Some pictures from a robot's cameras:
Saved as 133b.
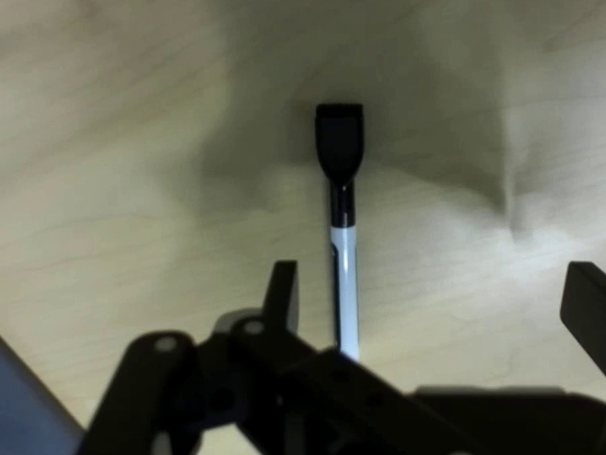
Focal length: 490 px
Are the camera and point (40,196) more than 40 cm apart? No
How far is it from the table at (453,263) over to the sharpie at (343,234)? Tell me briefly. Around 4.8 cm.
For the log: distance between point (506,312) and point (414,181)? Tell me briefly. About 6.9 cm, straight-line.
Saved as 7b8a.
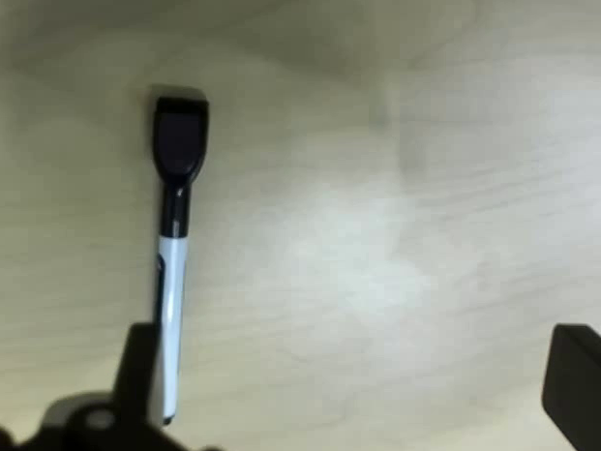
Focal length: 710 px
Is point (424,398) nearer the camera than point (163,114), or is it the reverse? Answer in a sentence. Point (163,114) is nearer the lens.
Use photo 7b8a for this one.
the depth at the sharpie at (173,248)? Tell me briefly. About 24.5 cm from the camera.
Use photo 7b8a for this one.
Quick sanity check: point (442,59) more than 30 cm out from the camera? No
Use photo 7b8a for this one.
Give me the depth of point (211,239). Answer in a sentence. I'd estimate 25.4 cm.
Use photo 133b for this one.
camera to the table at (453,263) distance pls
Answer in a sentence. It's 19.9 cm away.
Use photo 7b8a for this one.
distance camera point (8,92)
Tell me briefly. Approximately 23.3 cm.
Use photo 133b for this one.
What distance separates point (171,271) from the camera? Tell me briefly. About 22.0 cm.
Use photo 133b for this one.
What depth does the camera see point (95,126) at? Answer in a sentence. Point (95,126) sits about 20.3 cm away.
